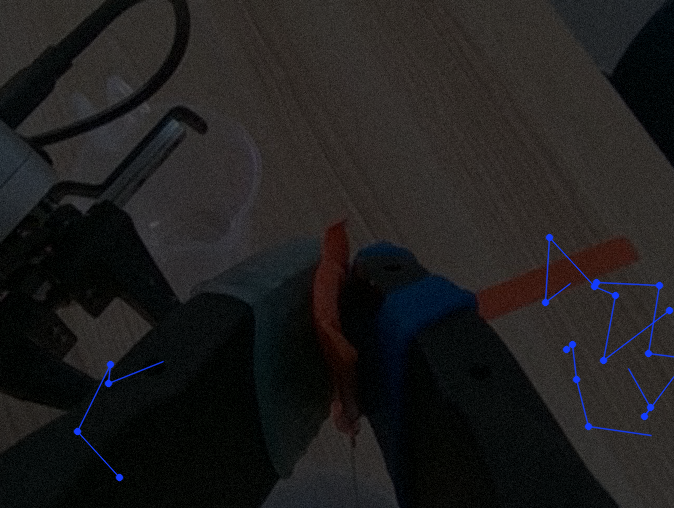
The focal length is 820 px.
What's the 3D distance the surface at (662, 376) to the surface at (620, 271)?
I'd say 7.2 cm.

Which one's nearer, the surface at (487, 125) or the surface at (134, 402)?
That's the surface at (134, 402).

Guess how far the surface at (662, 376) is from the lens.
Its depth is about 47.2 cm.

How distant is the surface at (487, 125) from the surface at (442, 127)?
I get 3.1 cm.

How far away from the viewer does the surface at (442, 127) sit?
The camera is 56.0 cm from the surface at (442, 127).

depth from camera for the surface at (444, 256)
Close to 51.0 cm.

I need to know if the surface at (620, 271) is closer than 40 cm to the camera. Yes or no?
no

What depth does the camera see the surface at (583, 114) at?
I'd estimate 56.9 cm.

